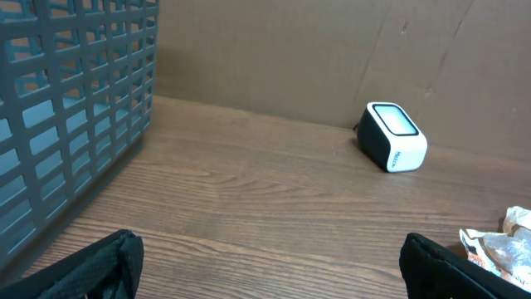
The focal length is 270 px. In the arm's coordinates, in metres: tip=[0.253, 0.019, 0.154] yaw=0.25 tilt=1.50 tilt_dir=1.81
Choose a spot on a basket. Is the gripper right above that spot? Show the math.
Basket: pixel (78, 44)
Spot straight below the gripper: below the image
Gap right in the image ≈ -0.158 m
Gap up in the image ≈ 0.162 m
Image right, in the arm's axes = (cos(yaw), sin(yaw)) = (cos(0.25), sin(0.25)) = (0.969, 0.247)
Image up, in the arm's axes = (-sin(yaw), cos(yaw)) = (-0.247, 0.969)
Move = gap right × image right + gap up × image up = -0.158 × (0.969, 0.247) + 0.162 × (-0.247, 0.969) = (-0.193, 0.118) m
Goal = tip + move = (0.253, 0.019) + (-0.193, 0.118) = (0.060, 0.137) m
Distance to move = √((-0.193)² + 0.118²) = 0.226 m
Lined up (within 0.02 m)? 0.226 ≥ 0.02, so no
